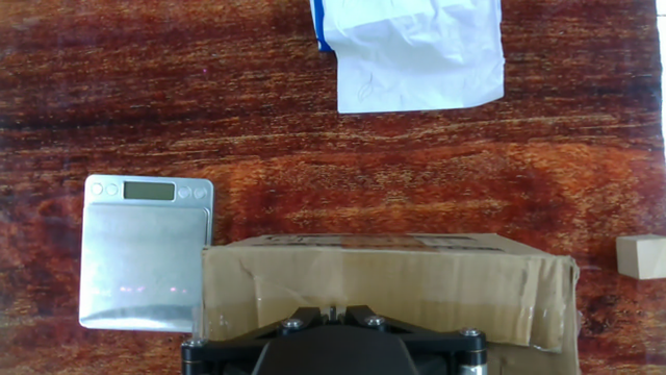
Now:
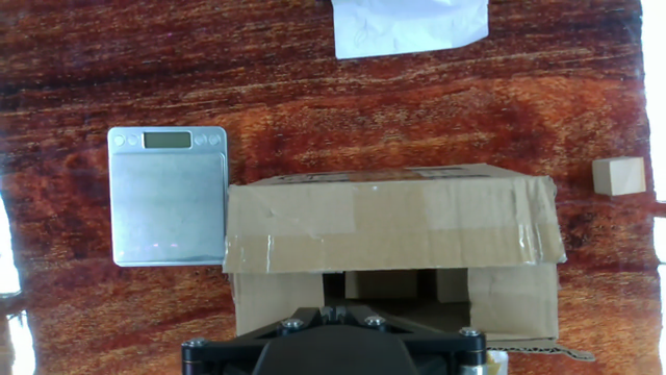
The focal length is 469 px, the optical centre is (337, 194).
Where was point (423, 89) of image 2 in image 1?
[430, 149]
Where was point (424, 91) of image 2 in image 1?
[431, 151]
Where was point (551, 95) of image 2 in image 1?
[571, 163]
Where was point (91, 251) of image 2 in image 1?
[56, 308]
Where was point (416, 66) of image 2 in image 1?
[424, 124]
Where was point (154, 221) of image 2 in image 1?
[127, 279]
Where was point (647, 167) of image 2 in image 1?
out of view
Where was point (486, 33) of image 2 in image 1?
[501, 94]
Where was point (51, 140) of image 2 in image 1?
[26, 183]
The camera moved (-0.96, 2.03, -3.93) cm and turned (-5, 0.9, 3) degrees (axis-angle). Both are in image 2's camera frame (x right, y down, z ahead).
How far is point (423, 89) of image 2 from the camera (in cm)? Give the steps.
Same point in image 1: (430, 149)
Lens distortion: small
With the camera's turn undone = (430, 149) rotated by (5, -0.9, -3) degrees = (420, 103)
Parallax in y = 103 - 89 = 14 px
Pixels from centre = 103 - 194 = -91 px
Depth = (focal length * move down - pixels from centre * move ahead) / parallax = (469 * 2.03 - (-91) * (-3.93)) / 14 = (952.07 - 357.63) / 14 = 594.44 / 14 = 42.5 cm
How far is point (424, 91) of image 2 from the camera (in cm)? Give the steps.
Same point in image 1: (431, 151)
Lens distortion: small
With the camera's turn undone = (431, 151) rotated by (5, -0.9, -3) degrees = (421, 105)
Parallax in y = 105 - 91 = 14 px
Pixels from centre = 105 - 194 = -89 px
Depth = (focal length * move down - pixels from centre * move ahead) / parallax = (469 * 2.03 - (-89) * (-3.93)) / 14 = (952.07 - 349.77) / 14 = 602.3 / 14 = 43.0 cm
